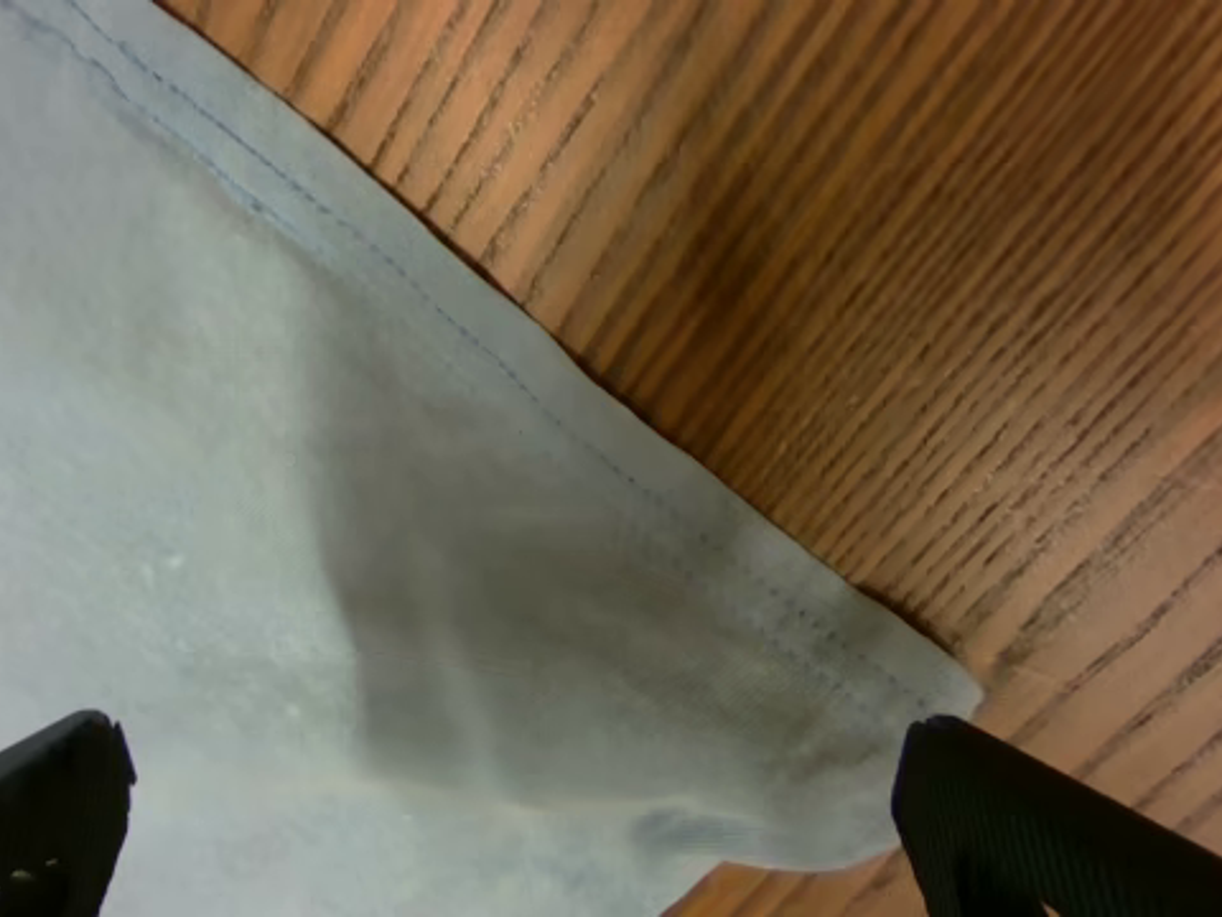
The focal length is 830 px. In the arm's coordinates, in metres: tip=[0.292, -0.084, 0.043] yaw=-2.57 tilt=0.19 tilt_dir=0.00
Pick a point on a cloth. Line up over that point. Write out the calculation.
Cloth: pixel (166, 462)
Where the gripper would land: (562, 560)
Gap right in the picture ~ -0.075 m
Gap up in the picture ~ 0.013 m
Picture right, in the arm's axes = (cos(yaw), sin(yaw)) = (cos(-2.57), sin(-2.57)) = (-0.841, -0.541)
Picture up, in the arm's axes = (-sin(yaw), cos(yaw)) = (0.541, -0.841)
Move = gap right * picture right + gap up * picture up = -0.075 * (-0.841, -0.541) + 0.013 * (0.541, -0.841) = (0.070, 0.030) m
Target = tip + move = (0.292, -0.084) + (0.070, 0.030) = (0.362, -0.054) m
Length of the move = sqrt(0.070**2 + 0.030**2) = 0.076 m
Lined up before the move (within 0.02 m)? 0.076 >= 0.02, so no
